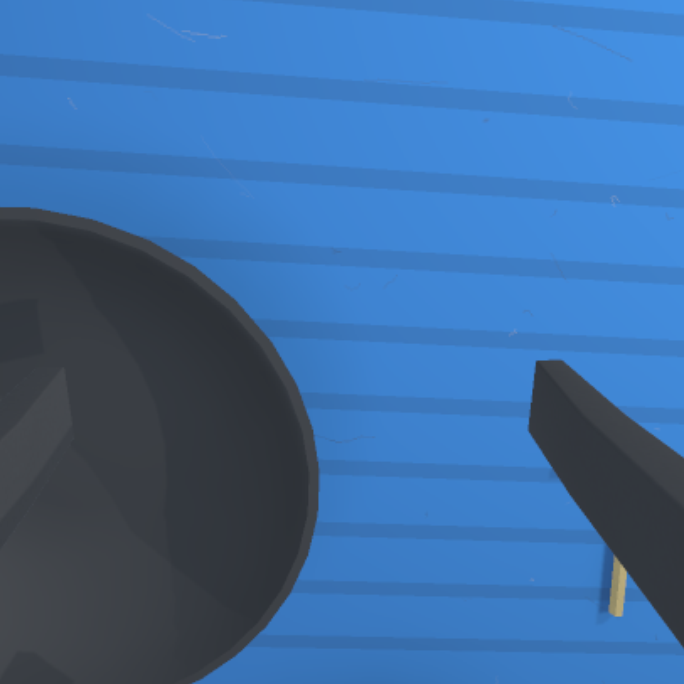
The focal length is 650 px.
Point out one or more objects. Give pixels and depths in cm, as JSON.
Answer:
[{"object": "bowl", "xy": [140, 479], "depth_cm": 22.8}]

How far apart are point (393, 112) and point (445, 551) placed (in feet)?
0.531

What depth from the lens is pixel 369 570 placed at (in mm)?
255

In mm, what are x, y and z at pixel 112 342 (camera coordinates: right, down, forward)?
(-75, 0, 210)

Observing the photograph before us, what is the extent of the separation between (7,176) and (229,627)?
0.516ft

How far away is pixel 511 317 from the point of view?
8.83 inches

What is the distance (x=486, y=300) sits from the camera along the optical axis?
221 mm

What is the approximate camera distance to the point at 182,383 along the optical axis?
217 mm

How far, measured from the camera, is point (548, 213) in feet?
0.698

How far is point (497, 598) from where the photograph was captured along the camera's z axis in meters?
0.265

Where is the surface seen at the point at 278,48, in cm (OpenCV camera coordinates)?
(-1.9, -8.7, 18.7)

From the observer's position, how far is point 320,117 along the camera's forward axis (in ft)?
0.641

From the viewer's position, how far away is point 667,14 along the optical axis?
19.5cm
